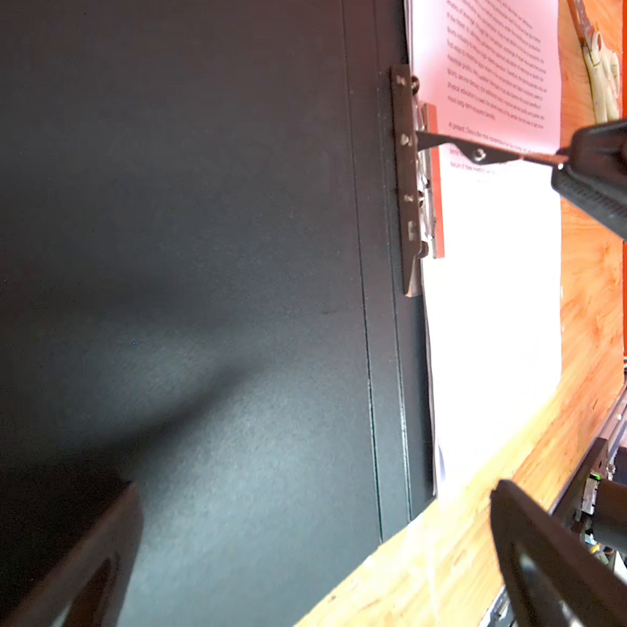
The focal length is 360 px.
quick one: wrist camera frame, up or down for the fingers to point at the paper sheet at pixel (x=484, y=30) up
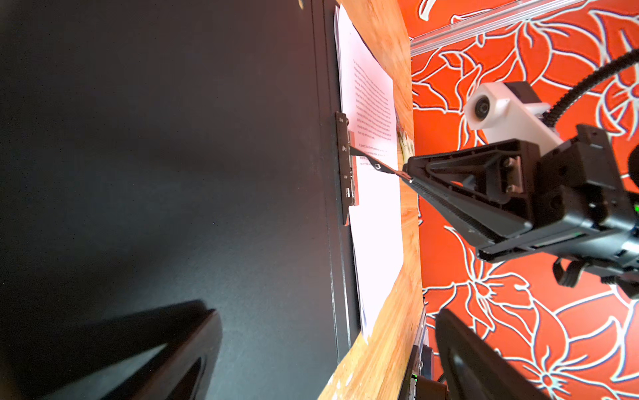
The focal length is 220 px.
quick one: wrist camera frame, up or down for the fingers to point at the paper sheet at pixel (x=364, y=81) up
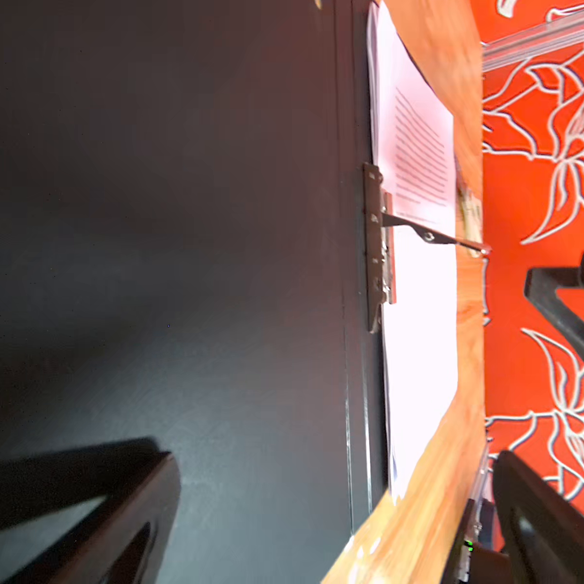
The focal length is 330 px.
quick one: wrist camera frame, up or down for the fingers to point at the paper sheet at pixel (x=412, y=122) up
